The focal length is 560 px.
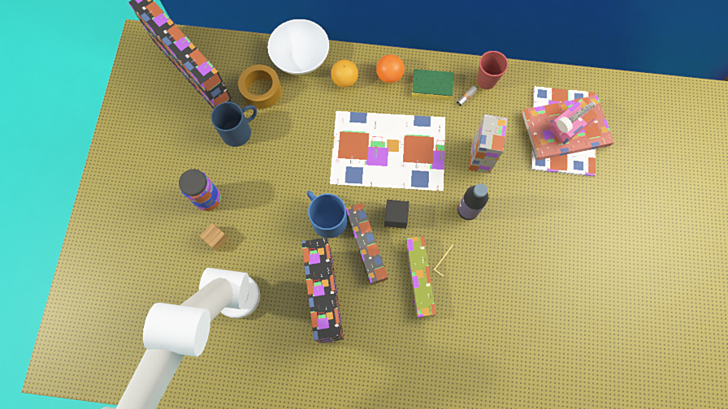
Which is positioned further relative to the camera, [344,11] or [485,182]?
[344,11]

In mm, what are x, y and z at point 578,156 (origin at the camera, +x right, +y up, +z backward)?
(564, 127, -1474)

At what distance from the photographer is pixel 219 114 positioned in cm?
145.2

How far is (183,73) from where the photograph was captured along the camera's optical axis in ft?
4.98

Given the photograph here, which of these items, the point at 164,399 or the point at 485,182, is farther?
the point at 485,182

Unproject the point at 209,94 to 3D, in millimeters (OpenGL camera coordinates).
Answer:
(-388, 276, -1403)

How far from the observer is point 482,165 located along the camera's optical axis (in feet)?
4.70

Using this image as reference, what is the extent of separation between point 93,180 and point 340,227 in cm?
67.5

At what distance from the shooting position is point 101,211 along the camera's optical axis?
1.45 metres

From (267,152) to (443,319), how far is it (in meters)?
0.63

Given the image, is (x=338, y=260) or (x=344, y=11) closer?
(x=338, y=260)

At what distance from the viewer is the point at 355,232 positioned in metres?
1.39

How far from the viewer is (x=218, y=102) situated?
145.9cm

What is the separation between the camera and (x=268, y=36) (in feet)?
5.23

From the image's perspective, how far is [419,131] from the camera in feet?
4.95

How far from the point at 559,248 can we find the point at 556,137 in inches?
11.48

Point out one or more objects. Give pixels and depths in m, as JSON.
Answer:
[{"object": "mug", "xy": [327, 214], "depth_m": 1.439}, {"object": "box", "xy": [366, 244], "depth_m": 1.382}, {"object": "cube", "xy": [214, 237], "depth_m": 1.382}]

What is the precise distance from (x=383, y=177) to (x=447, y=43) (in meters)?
0.66
